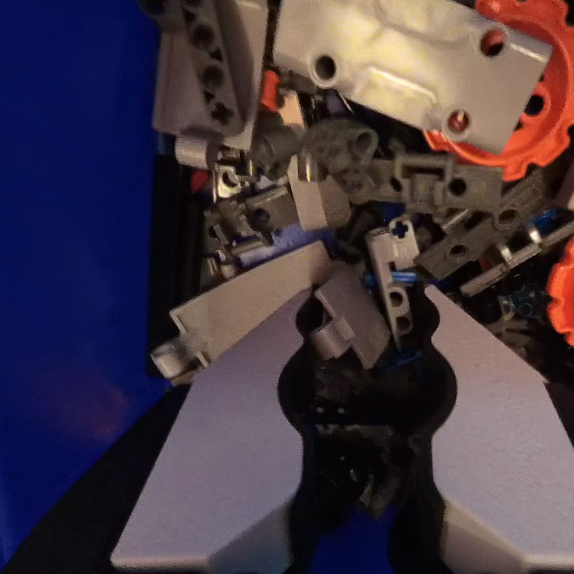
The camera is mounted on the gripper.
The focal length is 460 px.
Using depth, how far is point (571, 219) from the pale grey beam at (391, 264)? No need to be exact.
5 centimetres
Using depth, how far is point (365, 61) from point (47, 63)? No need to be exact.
6 centimetres
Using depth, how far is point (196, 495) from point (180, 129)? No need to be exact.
9 centimetres
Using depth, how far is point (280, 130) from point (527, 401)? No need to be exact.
9 centimetres
